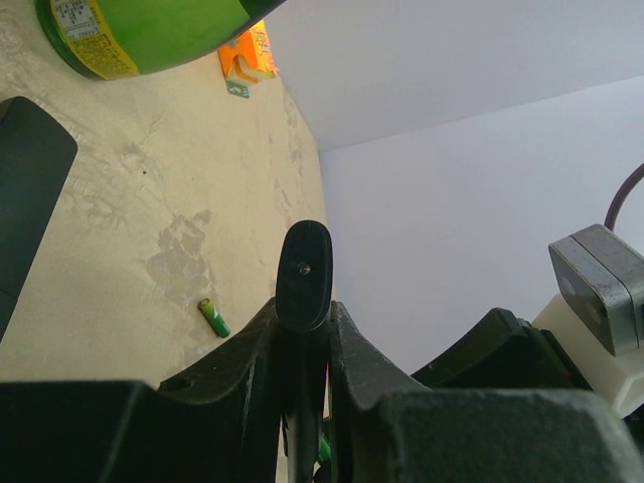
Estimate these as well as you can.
<question>Guess how far the point at (0, 264) is from the lens. Answer in a sentence.</question>
<answer>I'd estimate 6.4 inches.</answer>
<question>I'd like the distance from the camera to the point at (386, 345). Answer in a sentence.</question>
<answer>The camera is 33.4 inches from the point at (386, 345).</answer>
<question>Please tell me whether the point at (460, 202) or the point at (598, 247) is farther from the camera. Answer in a sentence.</question>
<answer>That's the point at (460, 202).</answer>
<question>What's the distance from my viewpoint to the point at (363, 70)? Tell me briefly.</question>
<answer>About 29.4 inches.</answer>
<question>distance between the point at (598, 247) and the point at (363, 70)? Tell me briefly.</question>
<answer>roughly 26.5 inches</answer>
